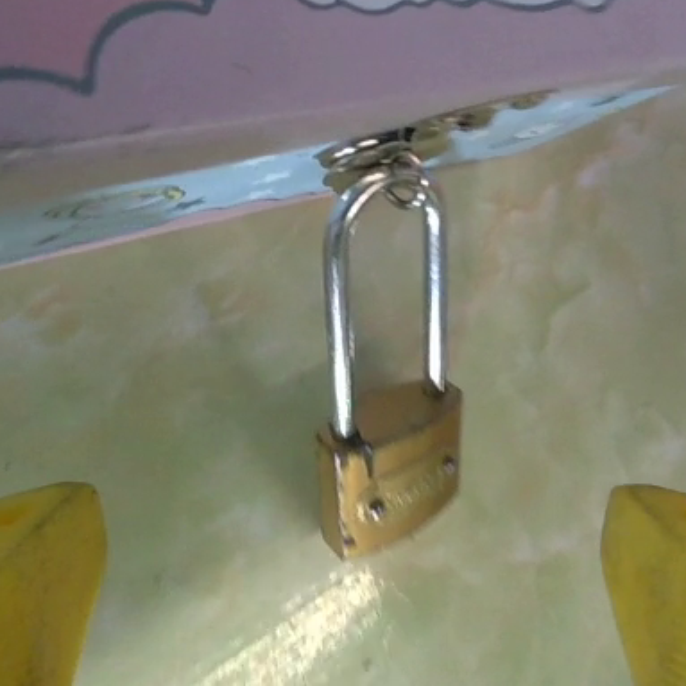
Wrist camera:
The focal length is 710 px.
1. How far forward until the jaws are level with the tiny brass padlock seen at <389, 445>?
1 inch
